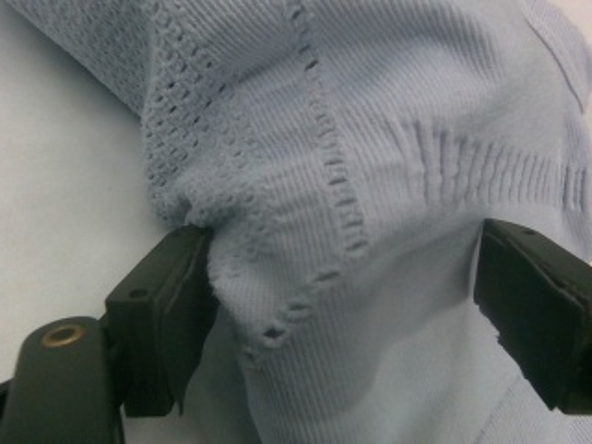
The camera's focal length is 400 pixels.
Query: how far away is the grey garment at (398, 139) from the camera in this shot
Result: 7.7 cm
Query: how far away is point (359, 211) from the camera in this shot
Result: 7.1 cm
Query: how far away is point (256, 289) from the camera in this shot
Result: 7.5 cm
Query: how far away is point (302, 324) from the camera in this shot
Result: 7.2 cm
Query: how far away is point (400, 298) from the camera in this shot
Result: 8.6 cm
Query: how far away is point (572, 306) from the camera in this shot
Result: 6.6 cm
